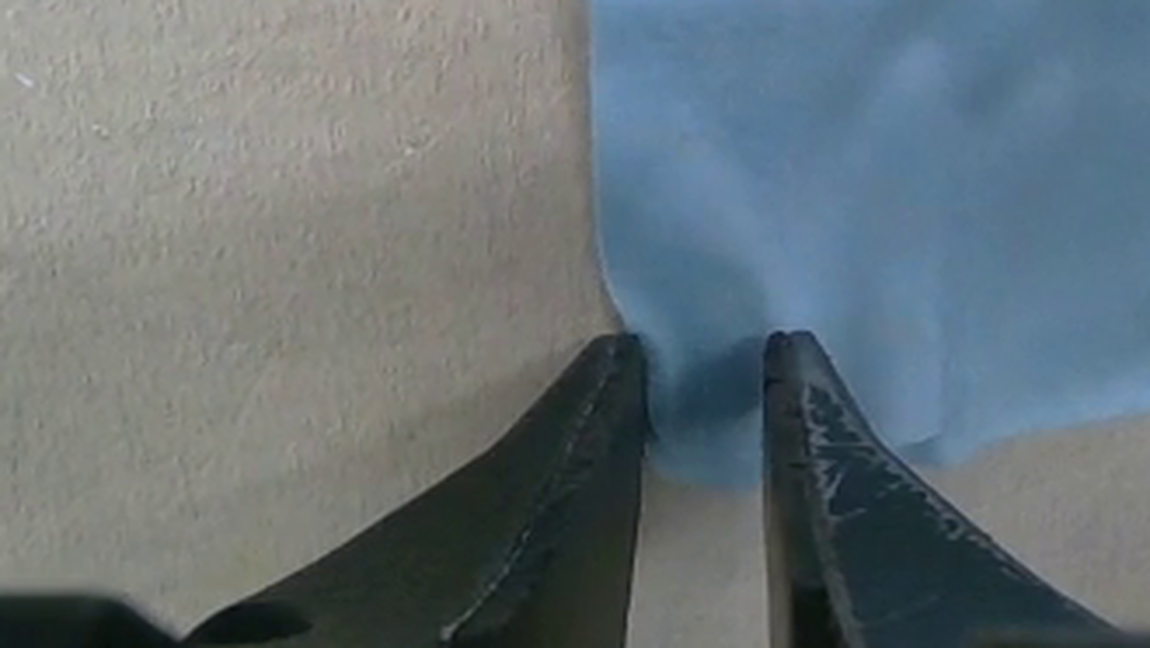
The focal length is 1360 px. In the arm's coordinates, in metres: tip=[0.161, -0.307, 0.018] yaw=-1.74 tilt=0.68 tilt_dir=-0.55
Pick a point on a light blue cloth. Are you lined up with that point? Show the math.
Light blue cloth: at (949, 137)
Spot straight below the gripper: (693, 349)
Error right in the image ≈ 0.029 m
Error up in the image ≈ 0.023 m
Image right, in the arm's axes = (cos(yaw), sin(yaw)) = (cos(-1.74), sin(-1.74)) = (-0.168, -0.986)
Image up, in the arm's axes = (-sin(yaw), cos(yaw)) = (0.986, -0.168)
Move = error right × image right + error up × image up = 0.029 × (-0.168, -0.986) + 0.023 × (0.986, -0.168) = (0.018, -0.032) m
Target = tip + move = (0.161, -0.307) + (0.018, -0.032) = (0.179, -0.339) m
Distance to move = √(0.018² + (-0.032)²) = 0.037 m
Lined up (within 0.02 m)? 0.037 ≥ 0.02, so no
